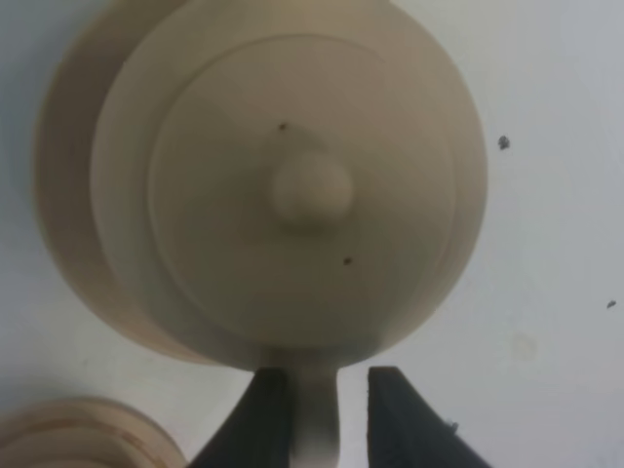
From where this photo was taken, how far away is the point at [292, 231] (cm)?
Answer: 14.0cm
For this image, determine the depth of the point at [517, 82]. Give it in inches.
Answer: 7.5in
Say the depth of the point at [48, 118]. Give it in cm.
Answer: 16.1cm
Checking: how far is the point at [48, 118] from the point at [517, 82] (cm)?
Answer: 14.0cm
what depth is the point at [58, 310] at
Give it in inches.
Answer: 6.7in
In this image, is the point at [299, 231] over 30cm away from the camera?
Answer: Nope
